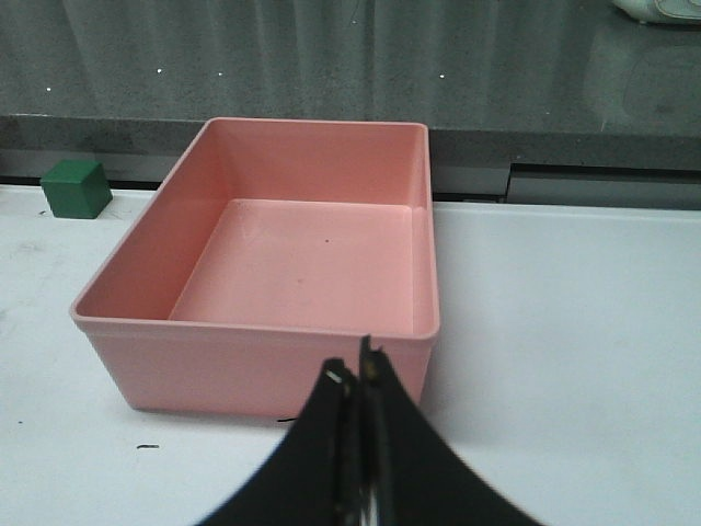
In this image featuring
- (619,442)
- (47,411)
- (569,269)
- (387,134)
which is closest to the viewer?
(619,442)

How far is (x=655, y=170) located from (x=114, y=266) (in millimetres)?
576

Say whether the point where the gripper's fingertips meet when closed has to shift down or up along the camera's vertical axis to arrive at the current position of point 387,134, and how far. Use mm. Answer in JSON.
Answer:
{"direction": "up", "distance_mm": 157}

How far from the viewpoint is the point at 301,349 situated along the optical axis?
35.2 centimetres

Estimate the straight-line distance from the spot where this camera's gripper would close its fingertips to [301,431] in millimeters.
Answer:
34

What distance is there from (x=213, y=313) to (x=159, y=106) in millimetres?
286

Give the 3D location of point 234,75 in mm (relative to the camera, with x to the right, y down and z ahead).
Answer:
(-149, -233, 721)

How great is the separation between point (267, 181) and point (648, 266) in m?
0.42

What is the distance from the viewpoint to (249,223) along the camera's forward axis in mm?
609

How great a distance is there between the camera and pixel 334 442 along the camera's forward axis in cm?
8.1

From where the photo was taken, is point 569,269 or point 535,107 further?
point 535,107

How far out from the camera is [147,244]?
1.487 ft

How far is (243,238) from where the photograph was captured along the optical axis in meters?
0.59

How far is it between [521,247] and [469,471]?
53.1cm

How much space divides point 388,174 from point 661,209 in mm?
323

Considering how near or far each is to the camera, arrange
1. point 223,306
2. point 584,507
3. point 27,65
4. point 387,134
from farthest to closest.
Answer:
point 27,65 → point 387,134 → point 223,306 → point 584,507

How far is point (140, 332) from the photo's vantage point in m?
0.35

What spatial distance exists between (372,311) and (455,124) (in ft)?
0.80

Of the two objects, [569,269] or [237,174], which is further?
[237,174]

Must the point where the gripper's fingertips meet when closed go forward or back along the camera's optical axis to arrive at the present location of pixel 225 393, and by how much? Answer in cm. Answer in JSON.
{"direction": "forward", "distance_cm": 27.8}

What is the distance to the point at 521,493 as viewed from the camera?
0.36 metres

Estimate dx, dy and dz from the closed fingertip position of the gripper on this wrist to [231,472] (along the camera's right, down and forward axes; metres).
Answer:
(-0.083, 0.123, 0.261)

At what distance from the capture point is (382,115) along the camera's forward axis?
624 millimetres

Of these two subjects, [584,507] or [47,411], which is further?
[47,411]

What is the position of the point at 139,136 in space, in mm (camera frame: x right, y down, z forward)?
(-241, -132, 630)

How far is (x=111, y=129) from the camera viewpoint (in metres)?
0.63

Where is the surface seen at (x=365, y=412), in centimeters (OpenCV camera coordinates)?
(0.3, 2.8, 9.4)
